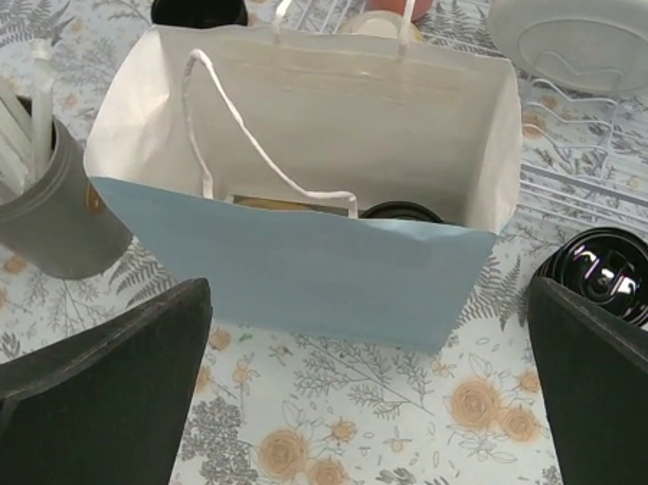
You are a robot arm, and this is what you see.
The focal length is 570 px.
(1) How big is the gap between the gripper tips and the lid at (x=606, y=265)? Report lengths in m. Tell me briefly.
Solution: Measured from the fingertips, the lid at (x=606, y=265) is 0.383 m away.
